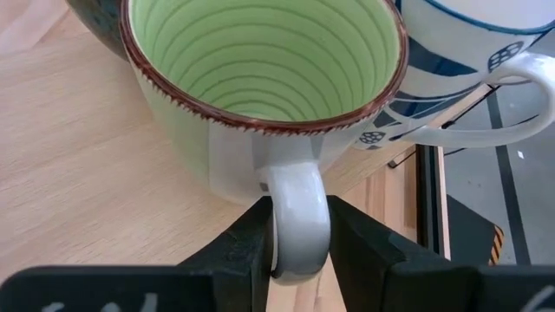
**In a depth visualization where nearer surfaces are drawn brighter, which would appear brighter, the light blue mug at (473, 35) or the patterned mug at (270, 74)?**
the light blue mug

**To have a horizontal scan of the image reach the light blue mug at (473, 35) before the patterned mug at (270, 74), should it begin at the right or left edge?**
right

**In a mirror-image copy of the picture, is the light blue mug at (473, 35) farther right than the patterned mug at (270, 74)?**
no

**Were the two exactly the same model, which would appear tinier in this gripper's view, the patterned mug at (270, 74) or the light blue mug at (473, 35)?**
the patterned mug

